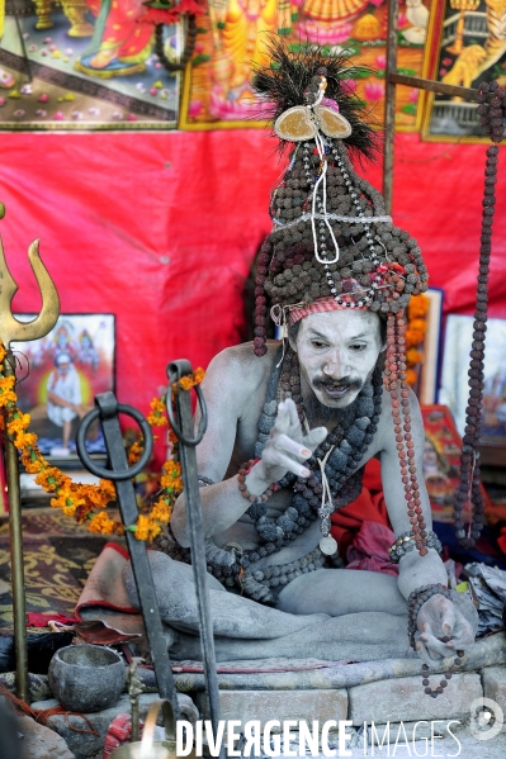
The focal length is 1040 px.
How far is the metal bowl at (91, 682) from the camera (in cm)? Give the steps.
Edge pixels: (47, 677), (126, 677)
True size: about 25.2 cm
Size in the image = 126 - 47 = 79 px
Distance from the camera = focal length * true size / size in the image = 1040 * 25.2 / 79 = 331.7 cm
